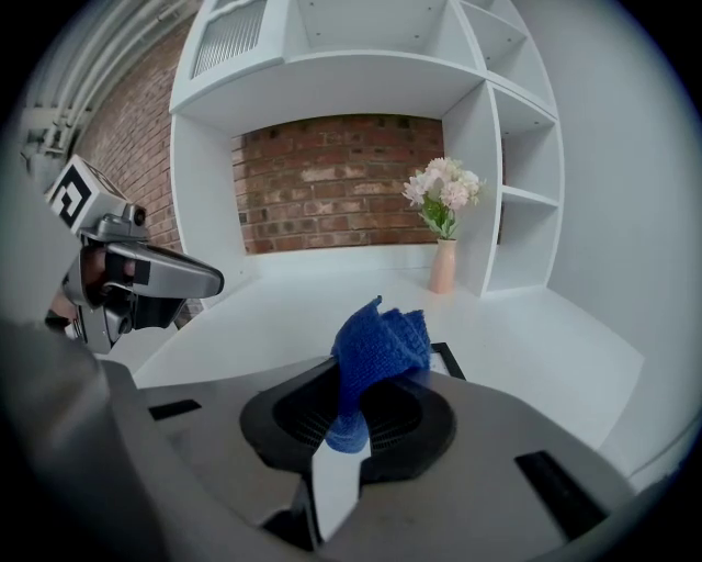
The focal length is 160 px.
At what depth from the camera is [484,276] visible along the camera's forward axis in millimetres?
329

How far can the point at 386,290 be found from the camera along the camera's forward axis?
41.6cm

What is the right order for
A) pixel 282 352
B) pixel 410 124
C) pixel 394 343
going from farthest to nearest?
pixel 410 124
pixel 282 352
pixel 394 343

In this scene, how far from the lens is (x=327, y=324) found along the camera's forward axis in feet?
0.999

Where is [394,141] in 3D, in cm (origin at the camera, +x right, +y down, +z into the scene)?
(14.1, -46.6, 47.4)

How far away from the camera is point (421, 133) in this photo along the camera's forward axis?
45.9cm

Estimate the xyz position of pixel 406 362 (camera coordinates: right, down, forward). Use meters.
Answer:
(0.026, 0.042, 0.074)

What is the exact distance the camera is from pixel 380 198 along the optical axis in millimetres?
551

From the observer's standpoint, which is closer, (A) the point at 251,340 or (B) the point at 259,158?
(A) the point at 251,340

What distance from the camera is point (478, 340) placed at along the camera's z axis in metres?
0.229

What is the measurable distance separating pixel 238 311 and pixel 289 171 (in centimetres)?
48.2

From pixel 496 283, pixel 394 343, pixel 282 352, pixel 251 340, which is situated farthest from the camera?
pixel 496 283

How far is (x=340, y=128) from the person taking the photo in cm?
45.8

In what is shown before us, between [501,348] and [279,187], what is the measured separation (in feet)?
2.441

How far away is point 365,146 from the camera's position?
0.483 meters

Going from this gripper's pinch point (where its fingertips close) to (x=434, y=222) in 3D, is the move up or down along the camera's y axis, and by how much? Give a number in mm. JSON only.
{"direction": "up", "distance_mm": 164}

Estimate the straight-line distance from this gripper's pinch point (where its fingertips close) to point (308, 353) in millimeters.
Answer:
160

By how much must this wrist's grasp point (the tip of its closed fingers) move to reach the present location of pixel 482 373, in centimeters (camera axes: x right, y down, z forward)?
(18.1, 7.9, 6.7)

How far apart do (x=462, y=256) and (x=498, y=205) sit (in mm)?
172

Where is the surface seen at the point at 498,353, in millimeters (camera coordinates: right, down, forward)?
(225, 121, 196)

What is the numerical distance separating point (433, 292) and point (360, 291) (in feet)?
0.605

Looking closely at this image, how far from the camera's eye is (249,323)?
312 millimetres

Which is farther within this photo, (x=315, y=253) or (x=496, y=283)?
(x=315, y=253)

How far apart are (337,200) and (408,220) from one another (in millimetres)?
267

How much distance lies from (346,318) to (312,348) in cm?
9.2

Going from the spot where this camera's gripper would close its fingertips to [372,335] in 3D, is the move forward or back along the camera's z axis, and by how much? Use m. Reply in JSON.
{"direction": "back", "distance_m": 0.024}
